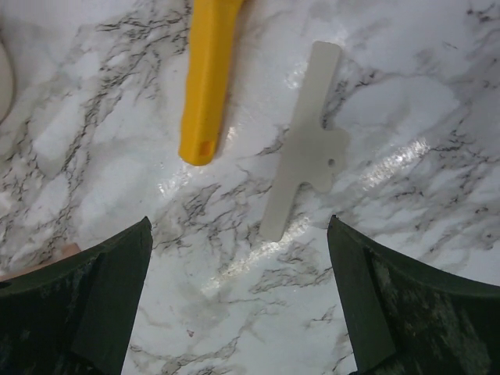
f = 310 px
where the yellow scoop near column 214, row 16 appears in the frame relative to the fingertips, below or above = above
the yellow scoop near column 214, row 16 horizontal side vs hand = left
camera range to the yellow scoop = 0.185 metres
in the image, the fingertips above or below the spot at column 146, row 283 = above
